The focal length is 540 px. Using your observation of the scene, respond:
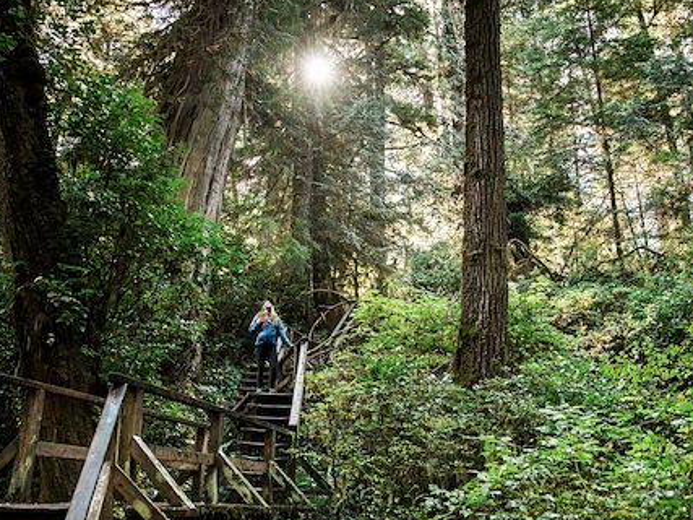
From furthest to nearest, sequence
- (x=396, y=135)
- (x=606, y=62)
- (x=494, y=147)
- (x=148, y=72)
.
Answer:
1. (x=396, y=135)
2. (x=606, y=62)
3. (x=148, y=72)
4. (x=494, y=147)

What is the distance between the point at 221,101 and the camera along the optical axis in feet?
40.2

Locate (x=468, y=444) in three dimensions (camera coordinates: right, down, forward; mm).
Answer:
(1258, 1891, 5471)

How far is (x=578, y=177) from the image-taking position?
53.9 feet

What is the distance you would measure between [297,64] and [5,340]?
12.9 meters

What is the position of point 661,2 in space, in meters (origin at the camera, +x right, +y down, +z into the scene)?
(9.00, -7.34, 14.88)

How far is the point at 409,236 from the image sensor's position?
62.4 feet

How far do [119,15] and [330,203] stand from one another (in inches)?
296

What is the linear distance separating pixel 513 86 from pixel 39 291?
1719cm

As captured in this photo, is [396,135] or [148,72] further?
[396,135]

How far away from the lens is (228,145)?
12385mm

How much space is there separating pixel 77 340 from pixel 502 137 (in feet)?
19.3

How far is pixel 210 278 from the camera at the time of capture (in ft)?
26.7

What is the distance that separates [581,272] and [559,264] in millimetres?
3325

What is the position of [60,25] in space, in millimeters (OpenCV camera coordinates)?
(-3327, -2748, 6557)

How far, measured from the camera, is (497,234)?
7051mm

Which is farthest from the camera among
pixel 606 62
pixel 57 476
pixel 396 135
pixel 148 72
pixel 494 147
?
pixel 396 135

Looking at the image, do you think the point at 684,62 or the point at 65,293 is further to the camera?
the point at 684,62

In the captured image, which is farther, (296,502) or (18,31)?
(296,502)

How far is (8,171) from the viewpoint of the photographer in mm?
6170

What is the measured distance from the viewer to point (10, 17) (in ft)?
20.4

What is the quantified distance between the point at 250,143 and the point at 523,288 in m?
9.38

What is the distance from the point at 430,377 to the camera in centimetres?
636
